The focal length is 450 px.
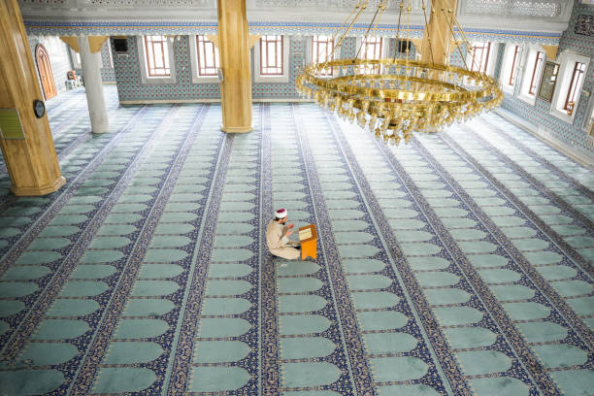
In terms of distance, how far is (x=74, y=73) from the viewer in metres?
13.5

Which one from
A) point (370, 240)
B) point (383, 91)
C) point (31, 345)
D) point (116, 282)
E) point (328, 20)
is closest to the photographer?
point (383, 91)

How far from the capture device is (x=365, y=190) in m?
6.77

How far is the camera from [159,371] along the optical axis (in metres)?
3.57

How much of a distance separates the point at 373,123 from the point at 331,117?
24.2ft

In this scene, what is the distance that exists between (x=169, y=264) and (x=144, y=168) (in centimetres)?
309

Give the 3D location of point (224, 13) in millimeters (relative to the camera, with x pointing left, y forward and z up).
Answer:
(1337, 8398, 3419)

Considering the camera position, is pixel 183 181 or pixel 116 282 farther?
pixel 183 181

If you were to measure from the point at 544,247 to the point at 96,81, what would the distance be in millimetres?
8221

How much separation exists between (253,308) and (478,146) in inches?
249

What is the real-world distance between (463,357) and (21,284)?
13.9ft

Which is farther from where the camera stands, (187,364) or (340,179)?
(340,179)

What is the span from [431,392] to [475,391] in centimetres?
33

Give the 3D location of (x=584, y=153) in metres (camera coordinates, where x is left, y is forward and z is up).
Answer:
(-5.13, 8.09, 0.79)

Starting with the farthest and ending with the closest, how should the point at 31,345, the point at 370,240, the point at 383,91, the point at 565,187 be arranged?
the point at 565,187 → the point at 370,240 → the point at 31,345 → the point at 383,91

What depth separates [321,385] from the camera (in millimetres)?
3461

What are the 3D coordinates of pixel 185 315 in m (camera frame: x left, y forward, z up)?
(1.02, 4.18, -1.08)

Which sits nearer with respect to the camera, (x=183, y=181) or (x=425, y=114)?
(x=425, y=114)

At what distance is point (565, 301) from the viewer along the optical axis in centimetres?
442

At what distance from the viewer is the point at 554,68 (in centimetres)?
916

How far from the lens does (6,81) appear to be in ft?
19.4

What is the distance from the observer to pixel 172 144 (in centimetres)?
873

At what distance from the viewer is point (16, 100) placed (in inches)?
237
